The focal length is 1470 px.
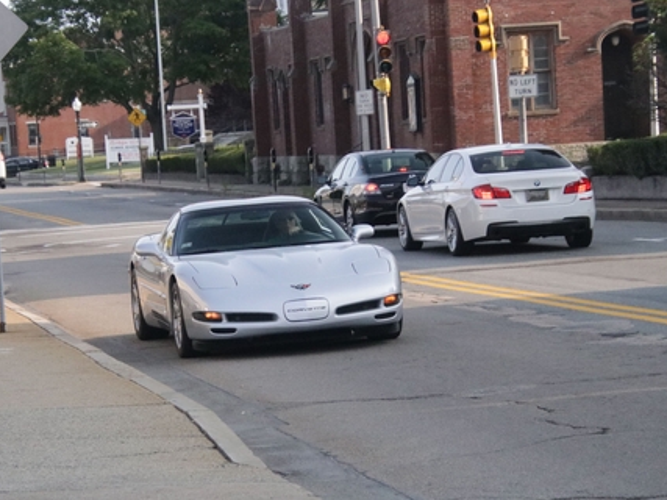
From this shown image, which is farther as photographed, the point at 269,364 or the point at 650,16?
the point at 650,16

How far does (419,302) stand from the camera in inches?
618

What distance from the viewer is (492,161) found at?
2116 cm

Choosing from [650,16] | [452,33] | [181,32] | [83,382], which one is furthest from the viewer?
[181,32]

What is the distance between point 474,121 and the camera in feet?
141

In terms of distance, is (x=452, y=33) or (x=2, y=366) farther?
(x=452, y=33)

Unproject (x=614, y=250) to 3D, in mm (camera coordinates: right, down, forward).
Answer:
(3908, 11, 20504)

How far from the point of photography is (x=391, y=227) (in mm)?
28087

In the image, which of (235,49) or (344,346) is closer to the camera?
(344,346)

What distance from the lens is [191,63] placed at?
3091 inches

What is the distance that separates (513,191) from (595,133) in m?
23.6

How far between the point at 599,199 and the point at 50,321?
59.9 feet

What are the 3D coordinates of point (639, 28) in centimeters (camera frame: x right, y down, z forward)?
(617, -446, 2976)

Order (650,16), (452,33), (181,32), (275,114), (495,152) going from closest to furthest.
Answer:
(495,152) < (650,16) < (452,33) < (275,114) < (181,32)

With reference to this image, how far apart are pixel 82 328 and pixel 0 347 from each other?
240 centimetres

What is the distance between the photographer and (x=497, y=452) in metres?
7.83

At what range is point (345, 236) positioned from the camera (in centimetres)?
1334

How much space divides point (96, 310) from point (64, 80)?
5909 centimetres

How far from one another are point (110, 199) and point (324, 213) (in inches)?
1596

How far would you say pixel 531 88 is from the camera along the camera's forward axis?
99.4ft

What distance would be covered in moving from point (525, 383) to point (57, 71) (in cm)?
6734

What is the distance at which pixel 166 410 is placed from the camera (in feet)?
30.5

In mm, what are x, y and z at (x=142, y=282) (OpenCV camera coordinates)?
(-1811, 304, 13893)
